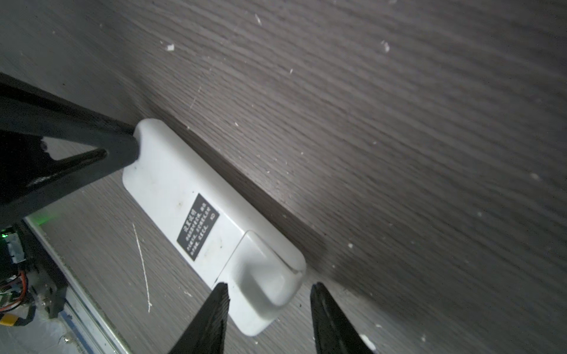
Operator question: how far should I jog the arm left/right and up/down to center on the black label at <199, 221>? 3.9cm to the left / 1.8cm up
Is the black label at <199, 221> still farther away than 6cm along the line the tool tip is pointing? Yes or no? no
